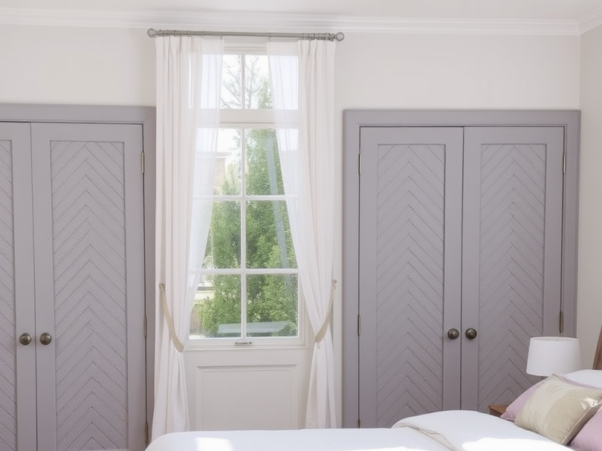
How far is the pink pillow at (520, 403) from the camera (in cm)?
387.3
